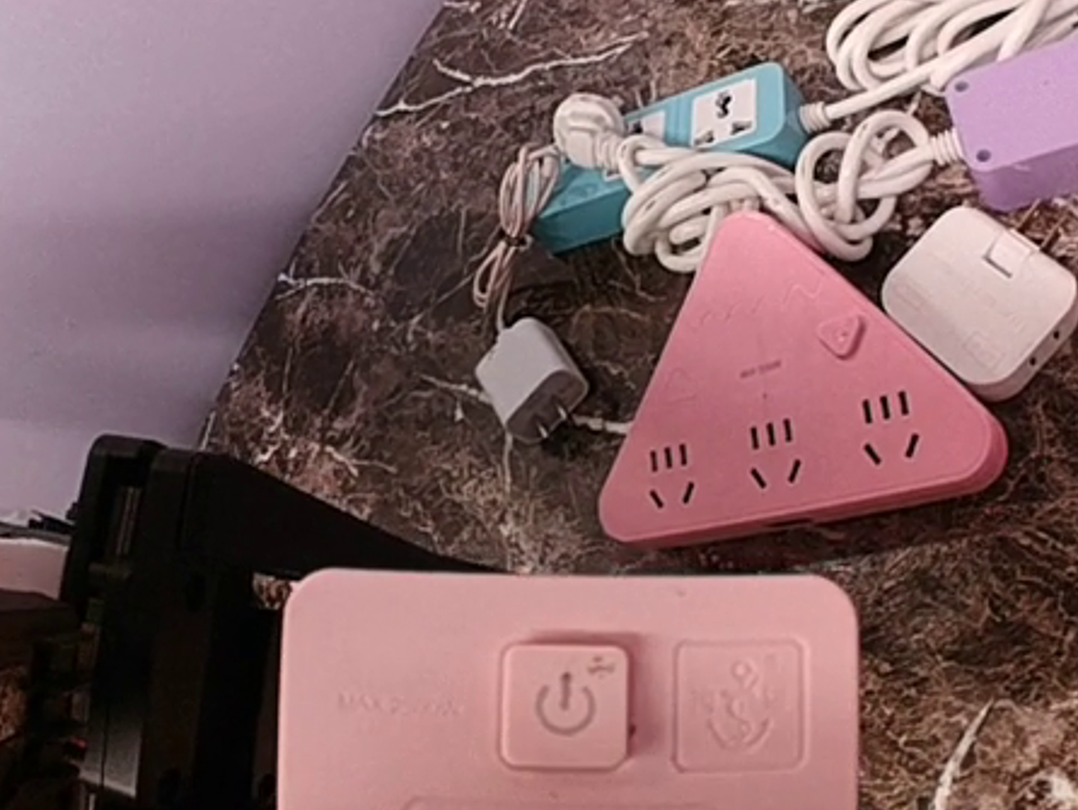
If an ultrasonic sensor beside the lens pinged both, which echo would return first: the power button at column 564, row 690 or the white adapter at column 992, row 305?
Answer:
the power button
Sweeping a vertical line from the image's left edge toward its right, would it reach the pink triangular power strip before the white adapter?
Answer:
yes
To fix the centring error on the pink triangular power strip, should the camera be rotated right or left?
Answer:
right
If a card slides sideways across the lens and the power button at column 564, row 690 is still visible after the white adapter is hidden, which side did the card come from, left or right?
Answer:
right
Which of the power button at column 564, row 690 or the white adapter survives longer if the picture is cropped upward from its bottom?
Answer:
the white adapter
After exchanging the positions of the pink triangular power strip and the power button at column 564, row 690, would the camera see the power button at column 564, row 690 as the nearer of the two?
Answer:
no
